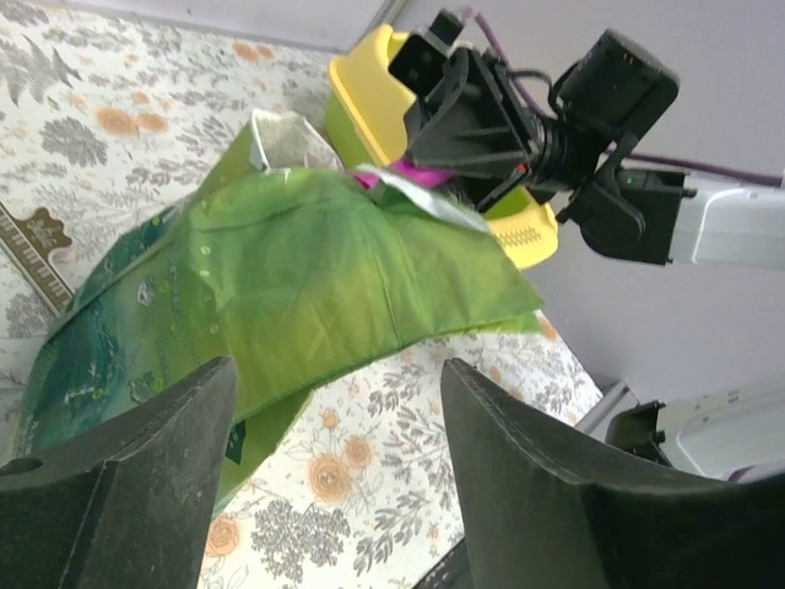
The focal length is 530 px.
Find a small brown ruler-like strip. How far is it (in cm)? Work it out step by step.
Location: (32, 238)
Edges: (4, 249), (50, 213)
Size in the image = sqrt((50 - 4)^2 + (249 - 213)^2) = 58 px
Real size: about 4.4 cm
Depth = focal length * real size / size in the image = 530 * 4.4 / 58 = 40.2 cm
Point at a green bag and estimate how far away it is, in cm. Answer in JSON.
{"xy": [292, 273], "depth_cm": 20.6}
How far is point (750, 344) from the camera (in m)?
0.696
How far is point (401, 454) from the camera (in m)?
0.499
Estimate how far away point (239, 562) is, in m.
0.366
